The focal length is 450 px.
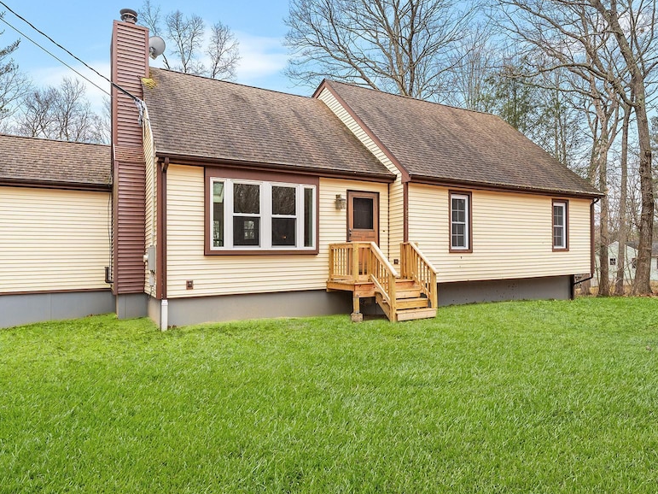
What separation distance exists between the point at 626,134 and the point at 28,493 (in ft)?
64.5

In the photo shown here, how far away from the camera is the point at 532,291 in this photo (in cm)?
1191

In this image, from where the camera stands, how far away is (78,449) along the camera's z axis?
292cm

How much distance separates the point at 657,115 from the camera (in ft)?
58.7

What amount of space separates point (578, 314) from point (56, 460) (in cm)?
915

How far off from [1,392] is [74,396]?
2.41ft

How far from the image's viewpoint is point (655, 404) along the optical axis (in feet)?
12.0

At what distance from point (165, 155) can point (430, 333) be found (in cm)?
519

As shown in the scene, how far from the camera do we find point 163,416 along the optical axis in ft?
11.5

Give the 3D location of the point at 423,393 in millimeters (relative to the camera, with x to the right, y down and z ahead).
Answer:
(856, 1319, 4005)

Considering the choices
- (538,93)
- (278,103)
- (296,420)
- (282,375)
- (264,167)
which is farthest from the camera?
(538,93)

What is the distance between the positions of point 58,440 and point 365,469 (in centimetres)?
208

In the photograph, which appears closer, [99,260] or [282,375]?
[282,375]

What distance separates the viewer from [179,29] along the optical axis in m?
19.7

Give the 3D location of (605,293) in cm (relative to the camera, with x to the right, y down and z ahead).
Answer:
(963, 162, 1538)

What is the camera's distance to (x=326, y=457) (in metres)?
2.81

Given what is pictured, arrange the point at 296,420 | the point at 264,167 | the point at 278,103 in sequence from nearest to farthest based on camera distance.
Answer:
the point at 296,420 < the point at 264,167 < the point at 278,103

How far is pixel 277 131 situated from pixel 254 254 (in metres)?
3.01

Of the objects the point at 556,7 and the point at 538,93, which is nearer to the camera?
the point at 556,7

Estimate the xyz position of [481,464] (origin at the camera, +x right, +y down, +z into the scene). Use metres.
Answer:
(0.93, 1.33, 2.70)

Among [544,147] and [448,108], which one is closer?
[448,108]

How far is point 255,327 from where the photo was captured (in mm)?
7444

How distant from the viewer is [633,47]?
14631 mm
